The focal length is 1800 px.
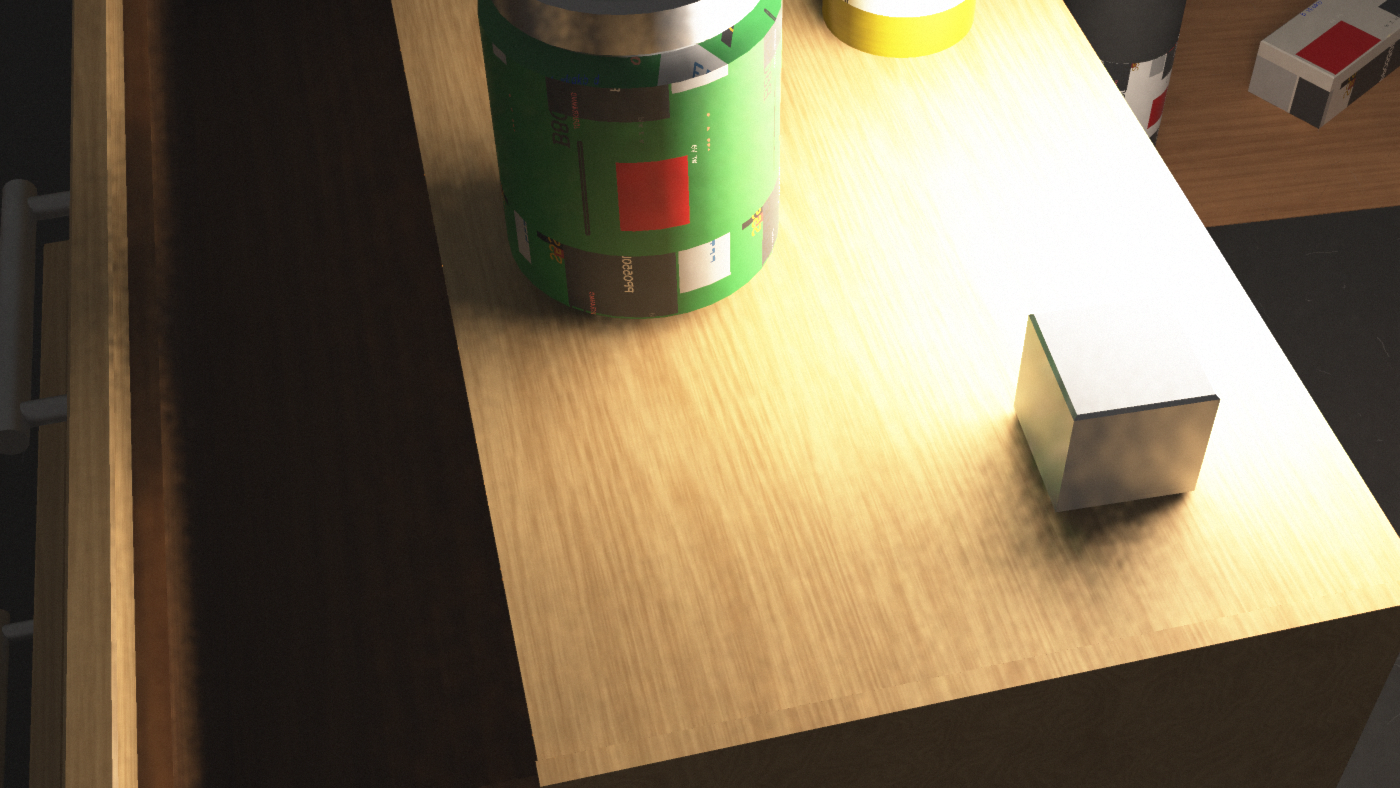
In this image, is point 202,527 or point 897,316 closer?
point 897,316

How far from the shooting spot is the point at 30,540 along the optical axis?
851 millimetres

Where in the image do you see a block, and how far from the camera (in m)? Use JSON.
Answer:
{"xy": [1114, 402], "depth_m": 0.402}

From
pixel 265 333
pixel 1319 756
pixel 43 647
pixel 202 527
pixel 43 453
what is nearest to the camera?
pixel 1319 756

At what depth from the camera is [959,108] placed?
1.729 ft

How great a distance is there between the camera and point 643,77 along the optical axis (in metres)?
0.408

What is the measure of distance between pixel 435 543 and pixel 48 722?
0.656ft

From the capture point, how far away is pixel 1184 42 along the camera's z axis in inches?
43.02

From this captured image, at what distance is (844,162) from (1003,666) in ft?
0.569

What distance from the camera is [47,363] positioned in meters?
0.780

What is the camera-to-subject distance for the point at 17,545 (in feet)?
2.787

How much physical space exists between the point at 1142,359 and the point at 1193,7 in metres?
0.771

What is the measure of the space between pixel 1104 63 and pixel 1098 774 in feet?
1.779

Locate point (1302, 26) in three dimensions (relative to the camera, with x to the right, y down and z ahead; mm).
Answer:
(349, -213, 1039)

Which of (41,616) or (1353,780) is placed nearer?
(41,616)

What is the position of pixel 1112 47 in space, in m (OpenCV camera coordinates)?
(0.204, -0.171, 0.888)

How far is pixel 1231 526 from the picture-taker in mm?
421

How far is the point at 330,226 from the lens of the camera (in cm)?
65.6
